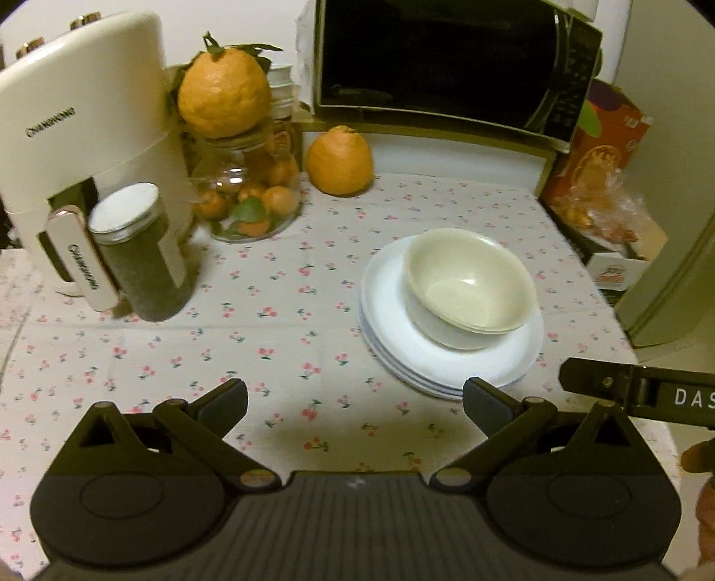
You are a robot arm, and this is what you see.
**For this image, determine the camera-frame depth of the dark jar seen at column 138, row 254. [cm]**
roughly 22.0 cm

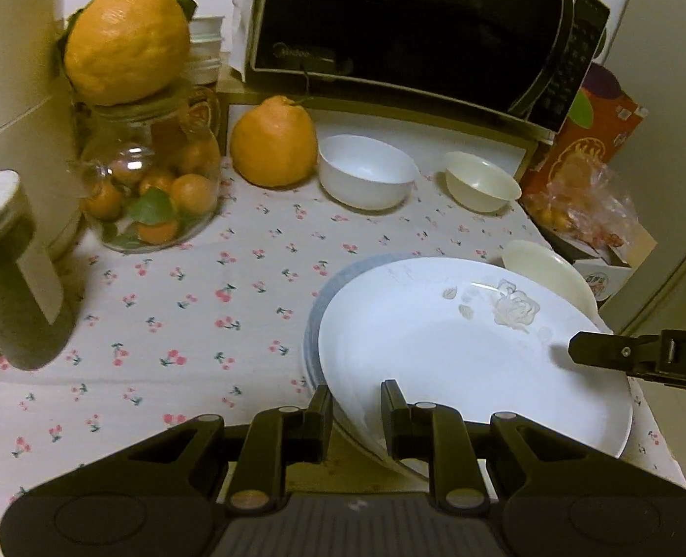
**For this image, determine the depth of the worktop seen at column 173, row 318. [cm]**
roughly 24.0 cm

